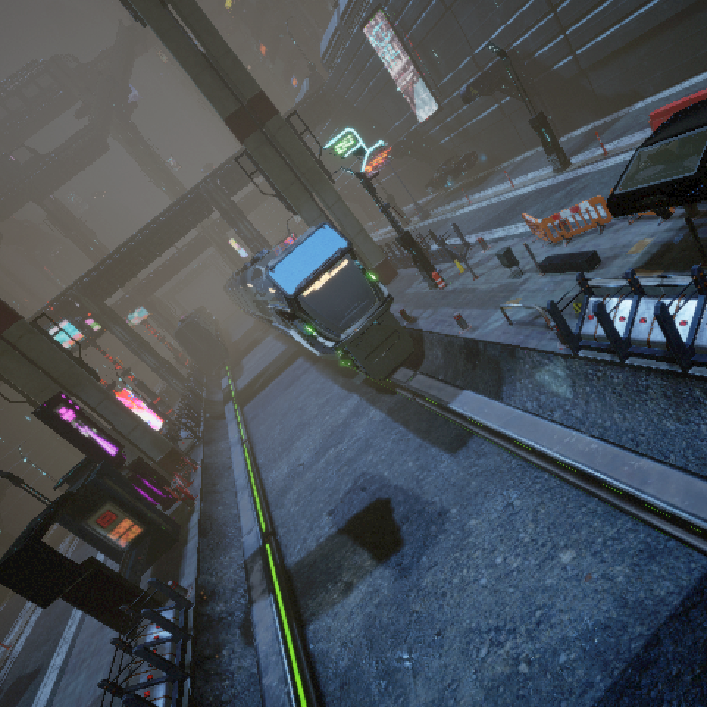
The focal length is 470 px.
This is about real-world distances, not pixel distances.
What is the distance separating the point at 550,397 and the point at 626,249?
4.35 m

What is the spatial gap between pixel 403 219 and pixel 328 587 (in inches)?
1196

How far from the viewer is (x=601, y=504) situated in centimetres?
724

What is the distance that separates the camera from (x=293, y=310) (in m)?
15.4

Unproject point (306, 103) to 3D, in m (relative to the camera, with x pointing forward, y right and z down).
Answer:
(42.89, -3.72, -21.09)

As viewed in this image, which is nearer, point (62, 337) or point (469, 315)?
point (469, 315)

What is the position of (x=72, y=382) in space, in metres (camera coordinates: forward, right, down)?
(21.50, -11.94, 1.39)

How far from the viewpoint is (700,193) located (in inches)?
286

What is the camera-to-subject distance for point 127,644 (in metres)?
10.1

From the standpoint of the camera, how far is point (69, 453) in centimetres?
4755

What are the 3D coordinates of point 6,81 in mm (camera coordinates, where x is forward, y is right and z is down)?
(83326, -53370, -41745)

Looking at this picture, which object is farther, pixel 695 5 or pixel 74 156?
pixel 74 156

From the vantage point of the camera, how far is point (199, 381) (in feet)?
135

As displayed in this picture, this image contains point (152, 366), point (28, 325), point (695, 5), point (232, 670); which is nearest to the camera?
point (232, 670)

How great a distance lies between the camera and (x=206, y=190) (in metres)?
41.9

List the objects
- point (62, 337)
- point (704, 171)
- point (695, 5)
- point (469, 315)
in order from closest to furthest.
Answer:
point (704, 171)
point (469, 315)
point (695, 5)
point (62, 337)

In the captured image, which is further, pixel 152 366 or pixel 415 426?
pixel 152 366

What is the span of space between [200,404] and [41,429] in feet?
75.6

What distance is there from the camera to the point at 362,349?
50.4 ft

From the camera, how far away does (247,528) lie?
46.1 feet

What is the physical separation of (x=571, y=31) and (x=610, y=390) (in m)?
19.8

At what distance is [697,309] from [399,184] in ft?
133

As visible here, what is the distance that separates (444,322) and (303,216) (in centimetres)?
1113
